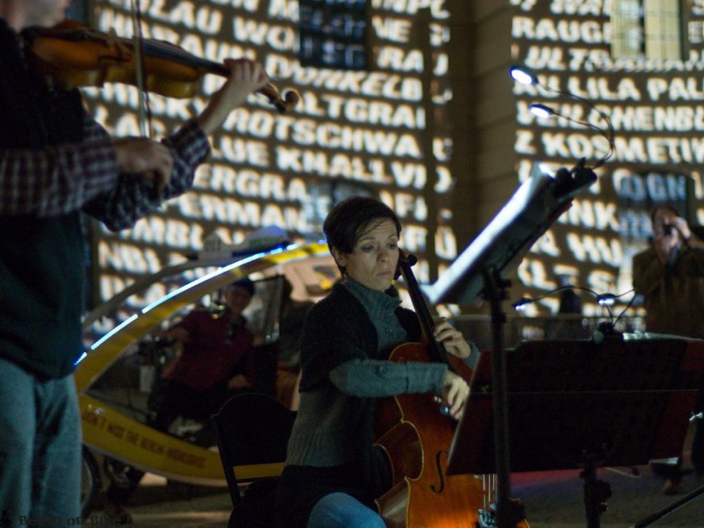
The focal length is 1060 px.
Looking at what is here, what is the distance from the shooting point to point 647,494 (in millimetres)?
7276

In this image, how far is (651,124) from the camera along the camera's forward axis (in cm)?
1617

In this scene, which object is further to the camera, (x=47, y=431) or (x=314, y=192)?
(x=314, y=192)

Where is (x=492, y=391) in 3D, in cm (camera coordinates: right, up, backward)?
(39, -35, -294)

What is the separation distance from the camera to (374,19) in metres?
16.5

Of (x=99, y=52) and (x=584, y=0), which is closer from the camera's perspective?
(x=99, y=52)

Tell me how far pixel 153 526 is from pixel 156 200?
15.7ft

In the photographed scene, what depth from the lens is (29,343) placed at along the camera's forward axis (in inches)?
84.6

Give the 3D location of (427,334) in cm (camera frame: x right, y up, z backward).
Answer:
(27, -26, -383)

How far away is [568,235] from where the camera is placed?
51.4 ft

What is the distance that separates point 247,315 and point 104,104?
24.7 ft

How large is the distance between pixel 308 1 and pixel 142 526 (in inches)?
443

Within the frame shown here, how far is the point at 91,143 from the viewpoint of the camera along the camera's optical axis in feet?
6.99

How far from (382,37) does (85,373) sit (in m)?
10.8

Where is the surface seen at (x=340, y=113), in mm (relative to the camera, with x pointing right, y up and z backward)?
(-171, 2282, -16016)

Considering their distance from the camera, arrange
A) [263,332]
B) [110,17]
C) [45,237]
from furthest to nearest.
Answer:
1. [110,17]
2. [263,332]
3. [45,237]

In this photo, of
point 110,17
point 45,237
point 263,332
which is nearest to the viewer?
point 45,237

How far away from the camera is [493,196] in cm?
1620

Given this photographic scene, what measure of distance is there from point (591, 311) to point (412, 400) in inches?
463

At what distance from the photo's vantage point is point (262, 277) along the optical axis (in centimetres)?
788

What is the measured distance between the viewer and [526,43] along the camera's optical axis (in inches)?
631

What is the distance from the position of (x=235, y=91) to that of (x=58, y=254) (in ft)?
1.85
